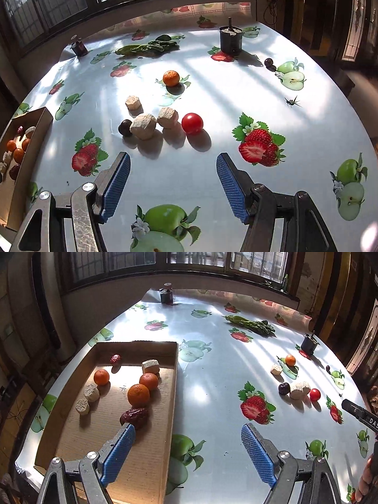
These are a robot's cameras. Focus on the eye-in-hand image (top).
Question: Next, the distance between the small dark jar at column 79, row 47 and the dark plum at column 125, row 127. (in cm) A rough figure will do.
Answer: 58

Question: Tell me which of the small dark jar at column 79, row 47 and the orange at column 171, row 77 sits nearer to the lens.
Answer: orange

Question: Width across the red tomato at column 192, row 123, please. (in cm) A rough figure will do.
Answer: 3

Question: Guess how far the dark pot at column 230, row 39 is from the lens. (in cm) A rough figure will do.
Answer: 34

